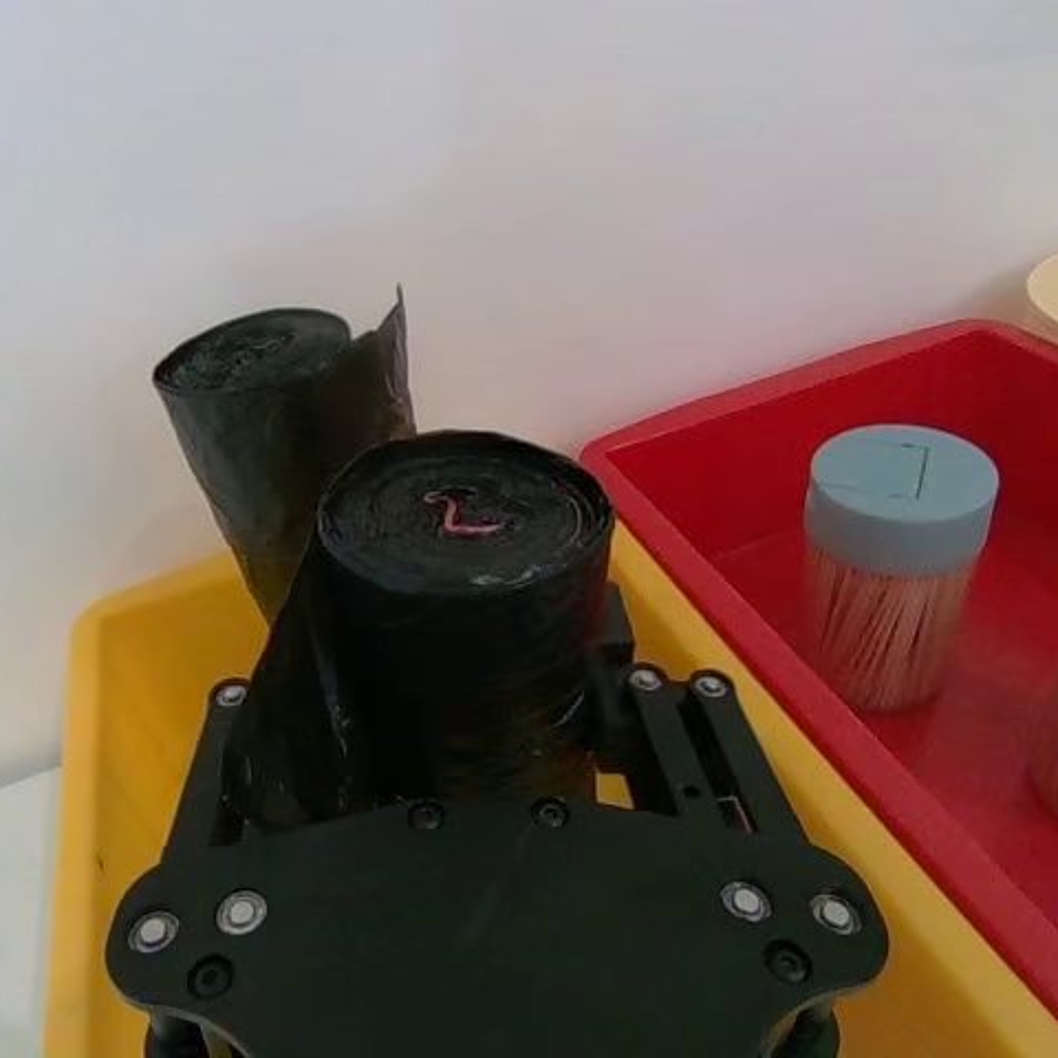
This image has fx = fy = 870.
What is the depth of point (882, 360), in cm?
34.2
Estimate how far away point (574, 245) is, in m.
0.30
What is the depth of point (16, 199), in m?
0.22
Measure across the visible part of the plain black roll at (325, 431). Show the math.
Actual size ~ 5.7 cm
Opposite edges: (203, 492), (407, 392)
Size in pixels = sqrt((407 - 203)**2 + (492 - 392)**2) = 227 px
